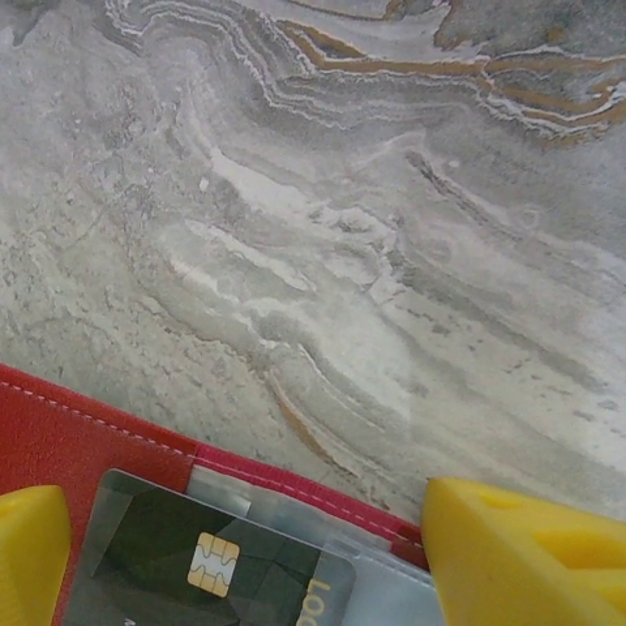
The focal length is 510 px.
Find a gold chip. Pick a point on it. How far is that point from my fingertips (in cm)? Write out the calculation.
Where the fingertips would meet: at (244, 506), depth ~ 9.3 cm
Gold chip: at (197, 561), depth ~ 10.1 cm
Forward = object depth - fingertip depth = 10.1 - 9.3 = 0.8 cm
Right of the fingertips ~ -0.9 cm
Down from the fingertips ~ 1.4 cm
Total distance = sqrt(forward**2 + right**2 + down**2) = sqrt(0.8**2 + (-0.9)**2 + 1.4**2) = 1.8 cm
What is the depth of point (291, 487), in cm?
10.3
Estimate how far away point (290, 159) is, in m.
0.11
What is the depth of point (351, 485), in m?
0.10
